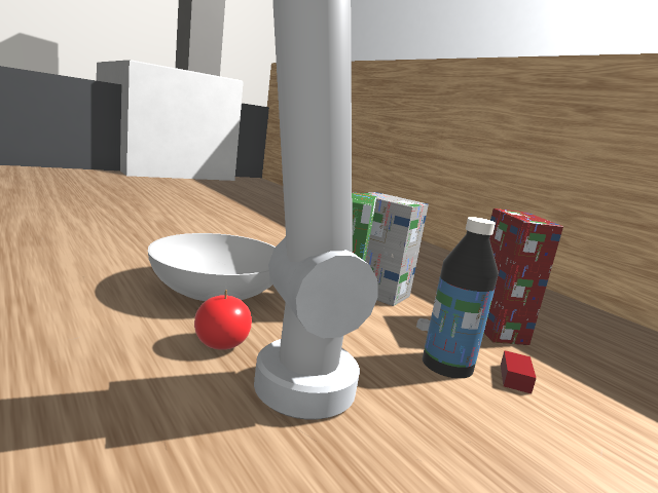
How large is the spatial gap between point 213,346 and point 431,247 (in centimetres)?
75.7

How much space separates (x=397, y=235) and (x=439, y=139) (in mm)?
538

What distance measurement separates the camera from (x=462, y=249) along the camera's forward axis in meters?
0.513

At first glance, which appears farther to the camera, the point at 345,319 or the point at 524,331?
the point at 524,331

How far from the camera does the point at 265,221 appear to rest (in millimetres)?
1159

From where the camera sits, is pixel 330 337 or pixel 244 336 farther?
pixel 244 336

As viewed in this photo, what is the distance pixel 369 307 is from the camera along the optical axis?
0.415 m

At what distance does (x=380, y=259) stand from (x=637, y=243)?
468 millimetres

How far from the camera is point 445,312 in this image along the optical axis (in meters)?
0.522

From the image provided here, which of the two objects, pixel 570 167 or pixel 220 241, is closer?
pixel 220 241

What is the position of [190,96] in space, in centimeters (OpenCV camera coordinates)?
(-46.7, -50.9, 154.2)

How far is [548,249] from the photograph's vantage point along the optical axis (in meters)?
0.612

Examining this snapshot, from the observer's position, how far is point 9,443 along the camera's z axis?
0.345 m

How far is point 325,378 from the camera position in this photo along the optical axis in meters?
0.428

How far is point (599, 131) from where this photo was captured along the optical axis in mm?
843

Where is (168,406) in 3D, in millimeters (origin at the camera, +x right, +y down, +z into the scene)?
(-145, 144, 412)

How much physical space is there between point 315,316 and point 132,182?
1.203 metres
